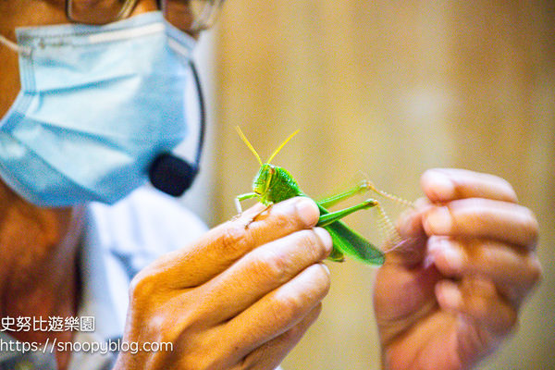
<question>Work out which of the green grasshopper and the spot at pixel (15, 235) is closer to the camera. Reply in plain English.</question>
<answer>The nearer one is the green grasshopper.</answer>
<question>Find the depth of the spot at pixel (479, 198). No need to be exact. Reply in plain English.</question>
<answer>Close to 24 cm.</answer>
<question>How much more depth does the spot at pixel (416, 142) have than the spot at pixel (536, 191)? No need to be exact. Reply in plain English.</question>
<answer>6 cm behind.</answer>
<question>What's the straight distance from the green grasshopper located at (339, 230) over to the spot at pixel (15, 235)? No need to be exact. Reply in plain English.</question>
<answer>My estimate is 22 cm.</answer>
